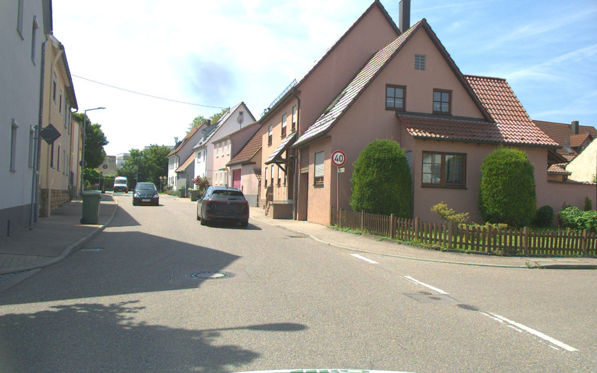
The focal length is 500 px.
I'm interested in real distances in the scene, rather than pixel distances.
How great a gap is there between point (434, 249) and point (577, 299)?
224 inches

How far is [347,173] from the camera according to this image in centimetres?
1955

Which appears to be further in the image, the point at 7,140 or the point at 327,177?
the point at 327,177

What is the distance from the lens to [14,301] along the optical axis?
668cm

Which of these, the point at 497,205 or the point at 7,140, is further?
the point at 497,205

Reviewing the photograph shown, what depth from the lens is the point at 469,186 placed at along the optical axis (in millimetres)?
19708

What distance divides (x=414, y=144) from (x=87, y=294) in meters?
14.5

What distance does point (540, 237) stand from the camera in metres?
15.7

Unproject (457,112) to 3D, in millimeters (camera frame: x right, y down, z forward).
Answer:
(6463, -2862, 21066)

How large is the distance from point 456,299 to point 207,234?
31.2 ft

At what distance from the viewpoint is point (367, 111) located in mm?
19994

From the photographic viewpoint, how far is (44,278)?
822cm

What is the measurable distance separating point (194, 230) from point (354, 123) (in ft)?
24.3

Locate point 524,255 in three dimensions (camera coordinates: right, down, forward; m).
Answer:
(5.73, 1.77, 12.98)

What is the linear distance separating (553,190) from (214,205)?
13808mm

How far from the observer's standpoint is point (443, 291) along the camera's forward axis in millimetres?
8166

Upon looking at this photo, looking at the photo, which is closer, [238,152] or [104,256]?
[104,256]

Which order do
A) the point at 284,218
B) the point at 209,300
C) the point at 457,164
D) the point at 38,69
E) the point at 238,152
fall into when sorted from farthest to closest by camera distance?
the point at 238,152 → the point at 284,218 → the point at 457,164 → the point at 38,69 → the point at 209,300

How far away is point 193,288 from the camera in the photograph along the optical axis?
24.7ft

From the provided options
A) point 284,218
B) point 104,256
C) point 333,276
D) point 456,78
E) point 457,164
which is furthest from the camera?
point 284,218

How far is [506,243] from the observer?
1423 cm

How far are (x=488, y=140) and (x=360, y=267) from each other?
37.3 ft

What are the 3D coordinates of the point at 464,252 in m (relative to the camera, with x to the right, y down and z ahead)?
(4.22, 1.72, 13.15)
